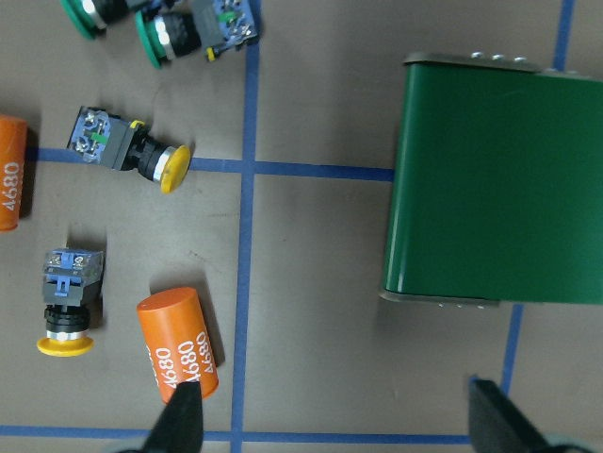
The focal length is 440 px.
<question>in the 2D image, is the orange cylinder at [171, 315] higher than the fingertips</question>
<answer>yes</answer>
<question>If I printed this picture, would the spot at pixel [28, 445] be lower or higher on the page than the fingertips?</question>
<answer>lower</answer>
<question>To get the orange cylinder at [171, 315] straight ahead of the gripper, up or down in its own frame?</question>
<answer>down</answer>
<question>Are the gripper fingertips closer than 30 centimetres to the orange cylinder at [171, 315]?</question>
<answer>yes</answer>
